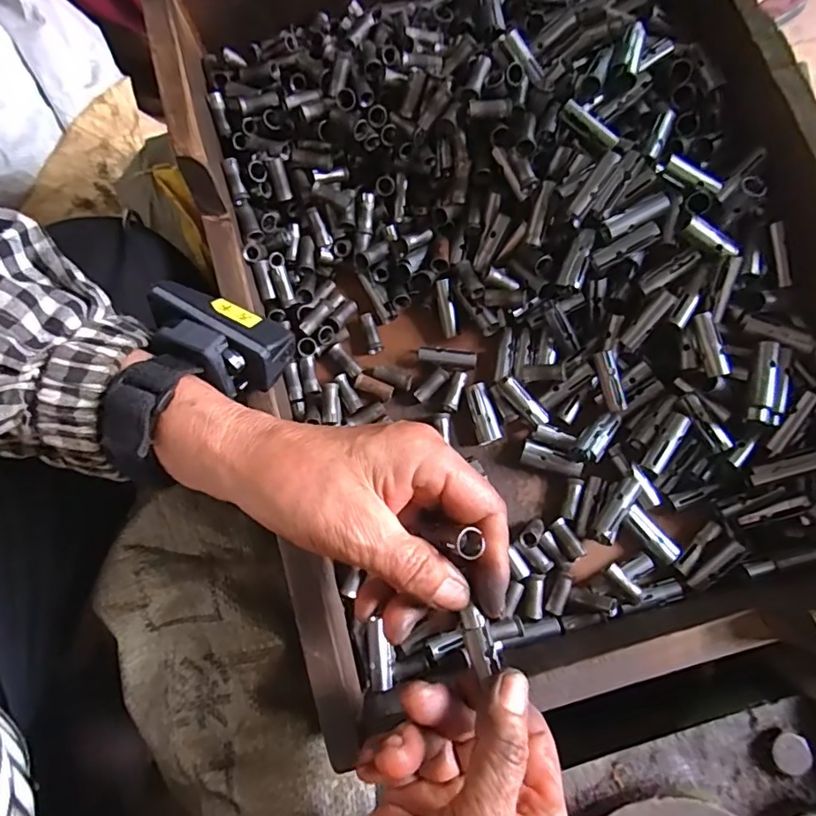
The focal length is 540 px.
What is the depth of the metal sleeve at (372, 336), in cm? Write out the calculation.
Edges: (365, 312), (376, 353)
Real span ~ 2.7 cm
Apparent span = sqrt((376 - 365)**2 + (353 - 312)**2) = 42 px
Depth = focal length * real span / apparent span = 540 * 2.7 / 42 = 34.7 cm
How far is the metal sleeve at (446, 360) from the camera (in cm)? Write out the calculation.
Edges: (416, 355), (477, 362)
Real span ~ 3.9 cm
Apparent span = sqrt((477 - 416)**2 + (362 - 355)**2) = 61 px
Depth = focal length * real span / apparent span = 540 * 3.9 / 61 = 34.5 cm
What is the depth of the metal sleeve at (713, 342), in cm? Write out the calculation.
Edges: (698, 313), (720, 379)
Real span ~ 3.9 cm
Apparent span = sqrt((720 - 698)**2 + (379 - 313)**2) = 70 px
Depth = focal length * real span / apparent span = 540 * 3.9 / 70 = 30.1 cm
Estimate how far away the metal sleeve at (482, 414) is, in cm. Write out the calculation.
Edges: (472, 383), (492, 443)
Real span ~ 4.0 cm
Apparent span = sqrt((492 - 472)**2 + (443 - 383)**2) = 63 px
Depth = focal length * real span / apparent span = 540 * 4.0 / 63 = 34.3 cm
